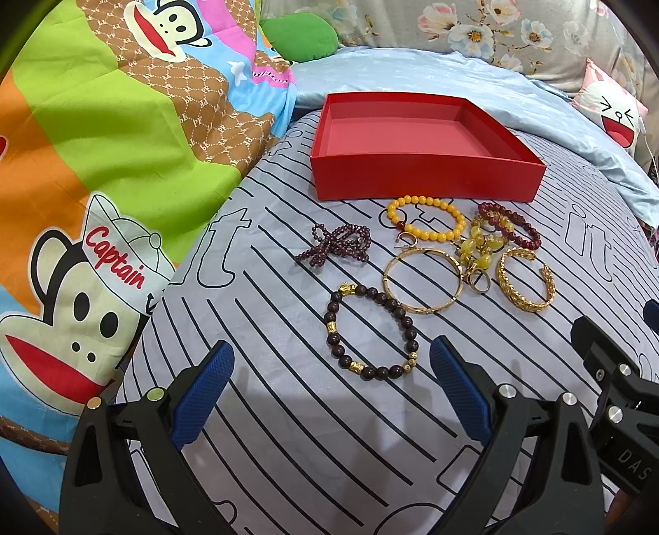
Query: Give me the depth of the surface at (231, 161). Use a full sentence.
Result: Looking through the camera, the surface at (231, 161) is about 29.8cm away.
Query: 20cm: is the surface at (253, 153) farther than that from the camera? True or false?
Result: True
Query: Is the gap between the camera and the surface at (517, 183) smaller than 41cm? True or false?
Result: True
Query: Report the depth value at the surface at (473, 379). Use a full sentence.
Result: The surface at (473, 379) lies at roughly 7.4cm from the camera.
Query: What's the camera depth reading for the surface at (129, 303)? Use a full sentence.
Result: Looking through the camera, the surface at (129, 303) is about 18.5cm away.
